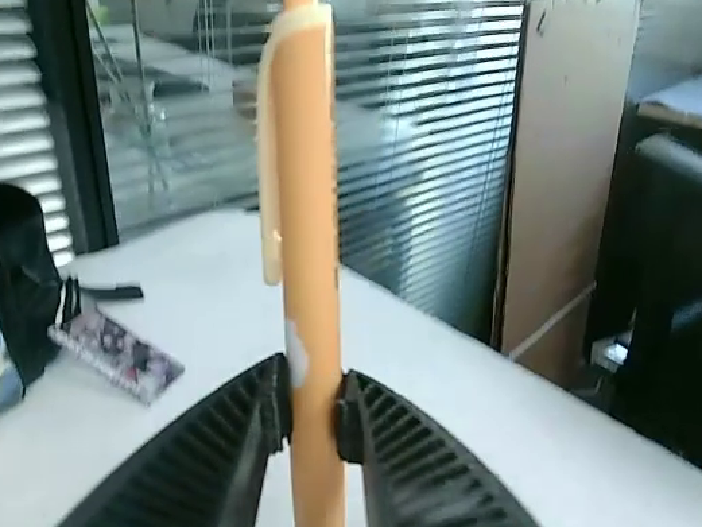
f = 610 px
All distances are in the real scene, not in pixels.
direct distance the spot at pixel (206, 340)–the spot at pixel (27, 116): 288 millimetres.
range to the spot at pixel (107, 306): 581 millimetres.
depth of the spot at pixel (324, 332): 128 millimetres.
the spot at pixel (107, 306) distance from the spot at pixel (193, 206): 222 millimetres.
